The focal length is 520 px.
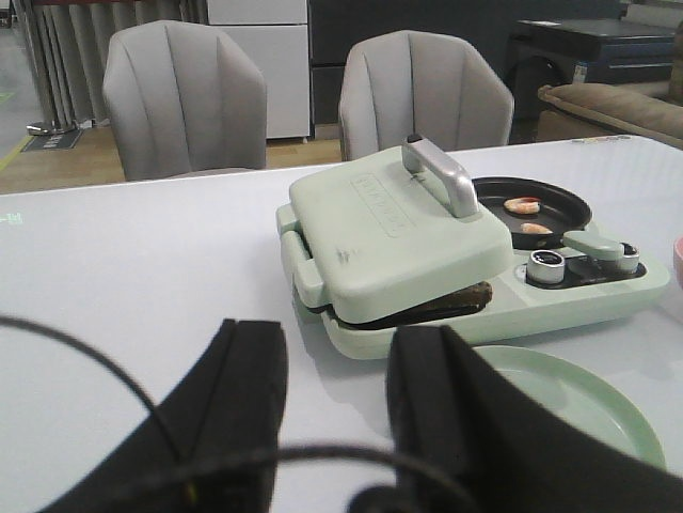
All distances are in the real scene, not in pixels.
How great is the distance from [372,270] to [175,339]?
0.22m

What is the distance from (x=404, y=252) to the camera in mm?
451

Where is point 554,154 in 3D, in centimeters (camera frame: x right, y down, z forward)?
(41.0, -15.1, 101.7)

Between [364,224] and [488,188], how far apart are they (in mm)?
259

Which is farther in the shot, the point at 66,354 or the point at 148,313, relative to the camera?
the point at 148,313

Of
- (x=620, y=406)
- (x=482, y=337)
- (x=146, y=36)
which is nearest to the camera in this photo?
(x=620, y=406)

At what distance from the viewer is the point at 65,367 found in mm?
492

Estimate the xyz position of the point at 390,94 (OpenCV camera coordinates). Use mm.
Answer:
(131, -377, 1435)

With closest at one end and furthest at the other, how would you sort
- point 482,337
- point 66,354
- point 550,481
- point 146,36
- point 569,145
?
1. point 550,481
2. point 482,337
3. point 66,354
4. point 569,145
5. point 146,36

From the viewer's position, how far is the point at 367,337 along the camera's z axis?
0.44 meters

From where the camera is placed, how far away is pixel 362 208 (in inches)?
20.84

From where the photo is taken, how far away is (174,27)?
1665mm

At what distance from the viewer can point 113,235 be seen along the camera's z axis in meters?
0.72

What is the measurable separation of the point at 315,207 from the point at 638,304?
33.2 centimetres

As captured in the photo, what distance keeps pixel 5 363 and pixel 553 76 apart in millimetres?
2212

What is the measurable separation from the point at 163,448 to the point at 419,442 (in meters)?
0.04

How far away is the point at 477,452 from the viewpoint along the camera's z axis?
0.08 metres

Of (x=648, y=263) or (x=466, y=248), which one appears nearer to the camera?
(x=466, y=248)

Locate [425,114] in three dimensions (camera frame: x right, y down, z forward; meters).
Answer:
(0.233, -0.331, 1.475)

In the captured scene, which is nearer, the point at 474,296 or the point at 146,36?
the point at 474,296

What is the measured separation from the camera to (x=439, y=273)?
0.43 m

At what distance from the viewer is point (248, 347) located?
0.322 feet

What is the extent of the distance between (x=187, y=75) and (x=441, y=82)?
31.51 inches
